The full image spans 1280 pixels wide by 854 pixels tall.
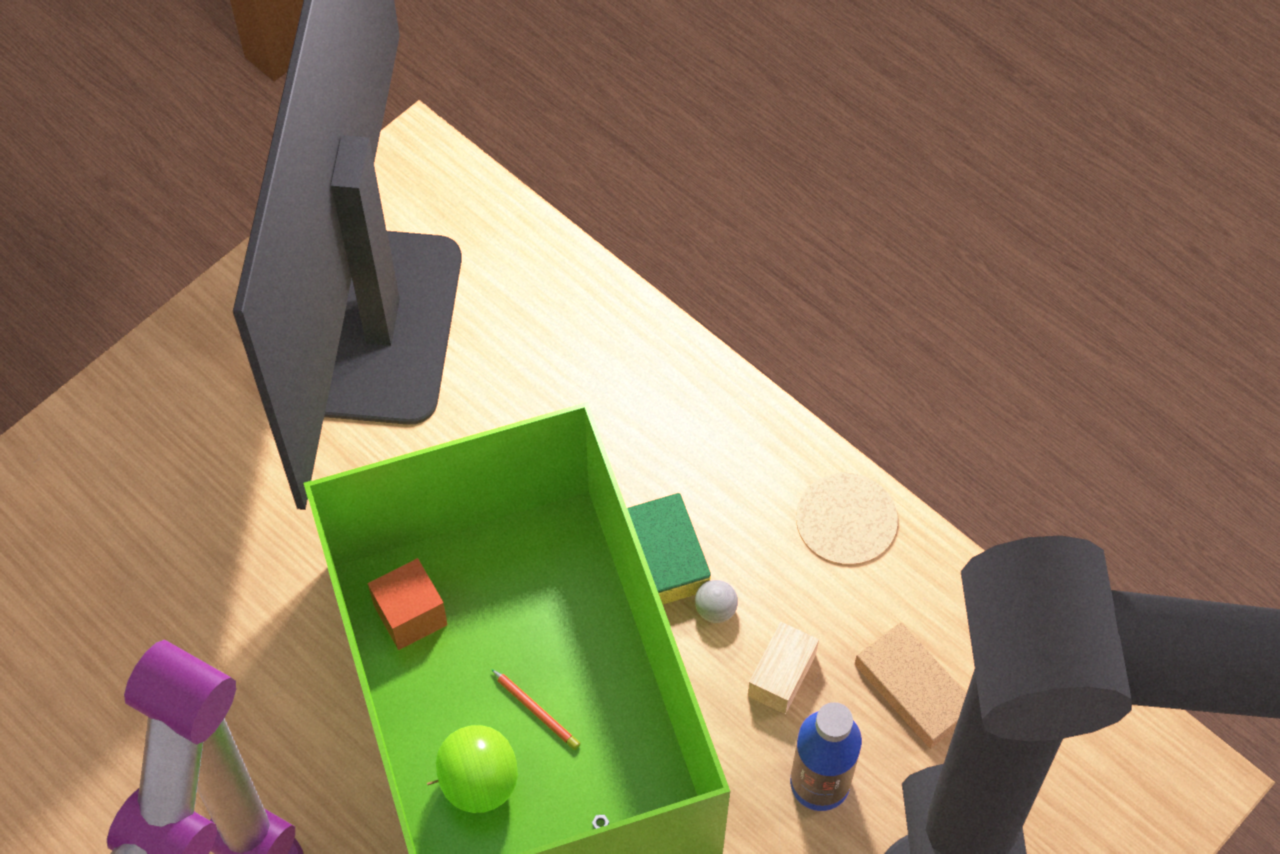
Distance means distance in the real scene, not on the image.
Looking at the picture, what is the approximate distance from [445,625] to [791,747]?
0.34m

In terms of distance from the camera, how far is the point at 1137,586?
2710mm

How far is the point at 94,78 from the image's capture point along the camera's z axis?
3111 mm

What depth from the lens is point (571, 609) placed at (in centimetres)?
192.6

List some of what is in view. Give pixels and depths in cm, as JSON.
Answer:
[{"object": "ball", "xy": [716, 601], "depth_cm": 189.1}, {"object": "sponge", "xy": [670, 547], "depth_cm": 192.0}]

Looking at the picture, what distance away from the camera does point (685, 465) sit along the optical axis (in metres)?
2.00

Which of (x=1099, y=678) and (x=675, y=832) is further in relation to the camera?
(x=675, y=832)

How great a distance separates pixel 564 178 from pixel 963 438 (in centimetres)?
70.0

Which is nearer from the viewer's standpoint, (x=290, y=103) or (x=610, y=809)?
(x=290, y=103)

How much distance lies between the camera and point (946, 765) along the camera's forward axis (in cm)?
147.8

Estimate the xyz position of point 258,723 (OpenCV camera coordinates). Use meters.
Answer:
(-0.346, 0.269, 1.875)

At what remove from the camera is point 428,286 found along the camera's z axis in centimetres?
208.8

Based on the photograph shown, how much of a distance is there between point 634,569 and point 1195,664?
25.64 inches

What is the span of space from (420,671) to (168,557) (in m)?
0.27

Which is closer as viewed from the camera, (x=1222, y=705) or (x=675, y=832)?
(x=1222, y=705)

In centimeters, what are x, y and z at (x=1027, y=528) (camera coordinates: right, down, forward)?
(51.6, 13.5, 275.0)

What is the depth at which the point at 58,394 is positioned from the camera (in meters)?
2.04

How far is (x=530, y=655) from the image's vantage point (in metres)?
1.90
